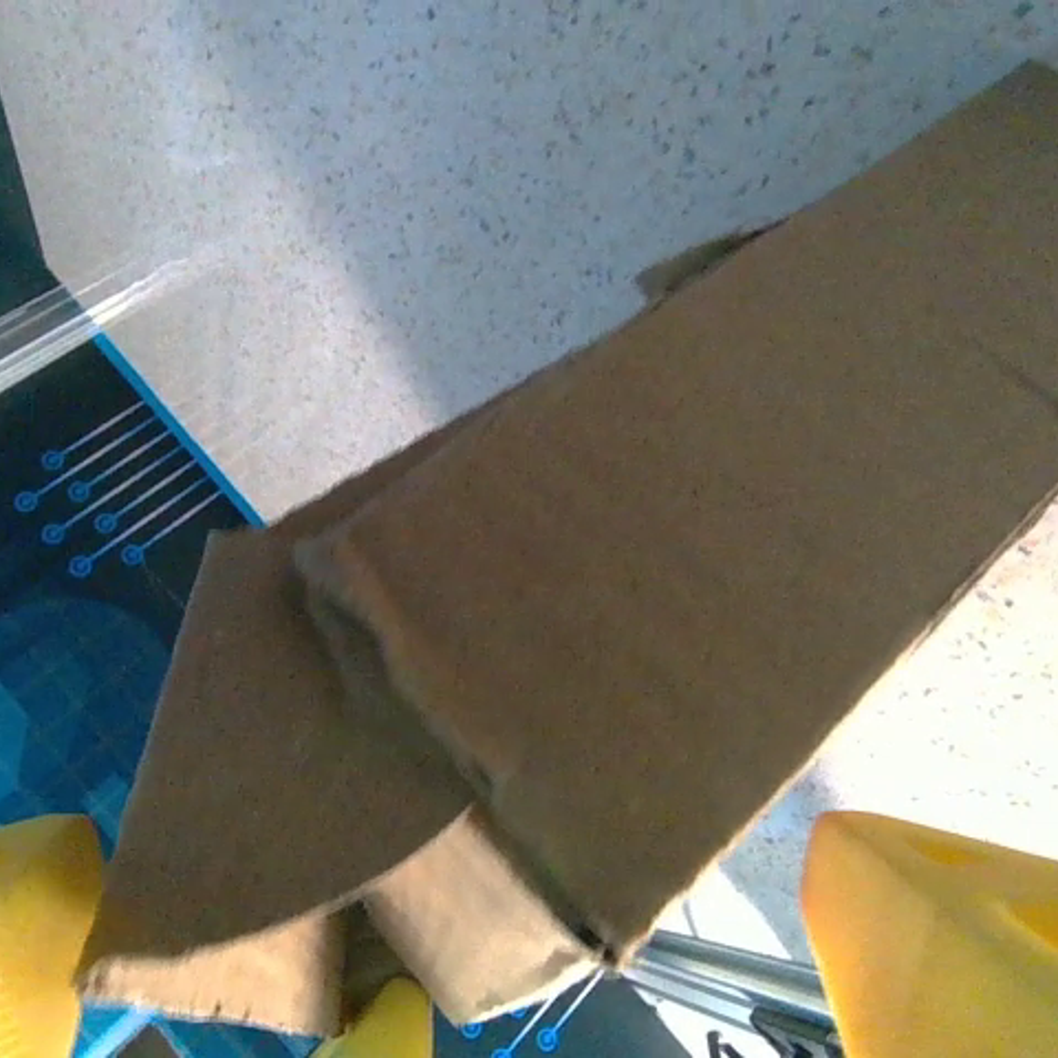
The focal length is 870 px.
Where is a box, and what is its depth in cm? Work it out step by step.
Pixel: (679, 596)
Endpoints: (516, 386), (762, 809)
Span in the image = sqrt((762 - 516)**2 + (809 - 386)**2) = 489 px
Physical span ~ 5.5 cm
Distance from the camera = focal length * physical span / span in the image = 870 * 5.5 / 489 = 9.8 cm
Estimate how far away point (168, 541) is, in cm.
75.1
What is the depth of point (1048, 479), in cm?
10.6
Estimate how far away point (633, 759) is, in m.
0.09
